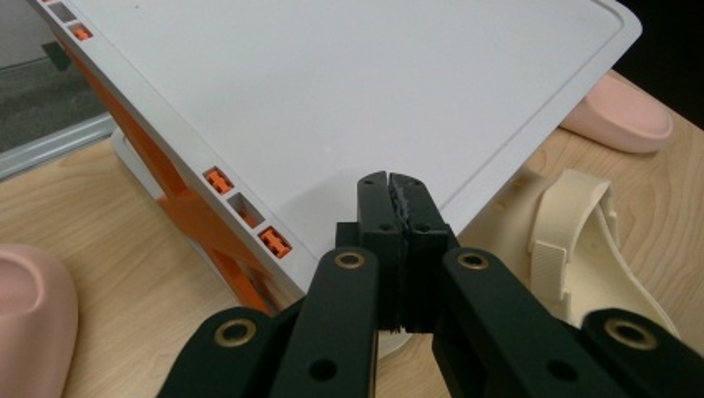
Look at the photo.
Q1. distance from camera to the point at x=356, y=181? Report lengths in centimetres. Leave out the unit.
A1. 10.3

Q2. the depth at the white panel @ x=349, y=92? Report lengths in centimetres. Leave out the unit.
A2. 13.8

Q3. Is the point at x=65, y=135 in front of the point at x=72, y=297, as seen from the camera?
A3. no

